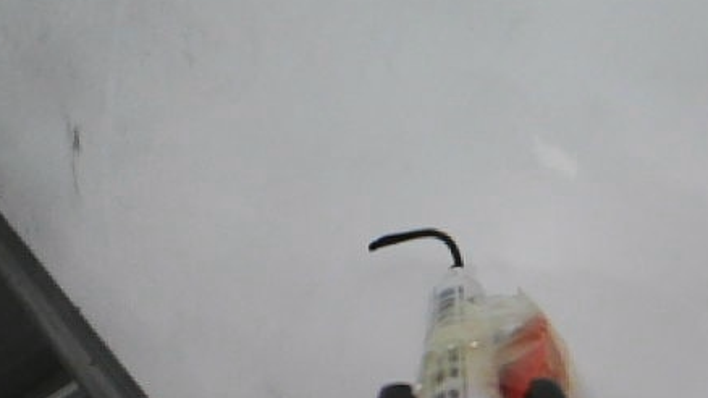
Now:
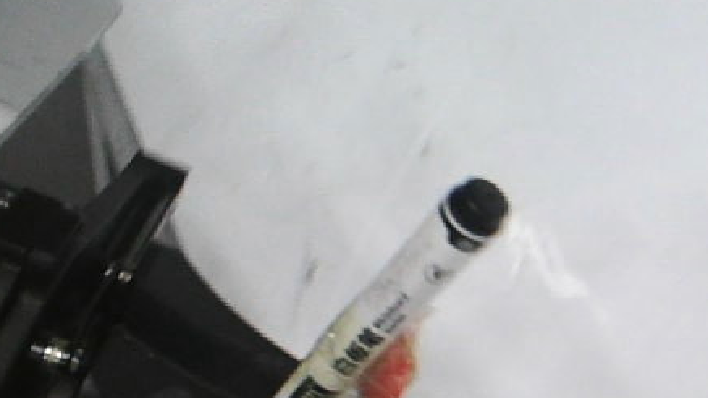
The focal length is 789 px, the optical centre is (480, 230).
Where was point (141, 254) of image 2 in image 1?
moved
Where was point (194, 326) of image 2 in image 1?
moved
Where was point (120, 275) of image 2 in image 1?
moved
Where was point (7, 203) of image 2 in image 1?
moved
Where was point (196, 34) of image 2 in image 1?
out of view
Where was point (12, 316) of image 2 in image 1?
moved
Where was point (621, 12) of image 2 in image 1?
out of view
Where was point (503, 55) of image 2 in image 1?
out of view
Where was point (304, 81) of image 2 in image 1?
out of view
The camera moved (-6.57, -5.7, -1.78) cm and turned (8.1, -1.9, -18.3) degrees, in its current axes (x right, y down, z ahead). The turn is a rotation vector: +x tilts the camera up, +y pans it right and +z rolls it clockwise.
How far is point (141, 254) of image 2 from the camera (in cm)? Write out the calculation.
In image 1: it moved, so can't triangulate
Depth by eye ≈ 22.4 cm
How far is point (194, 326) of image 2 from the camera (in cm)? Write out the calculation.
In image 1: it moved, so can't triangulate
Depth by eye ≈ 21.9 cm
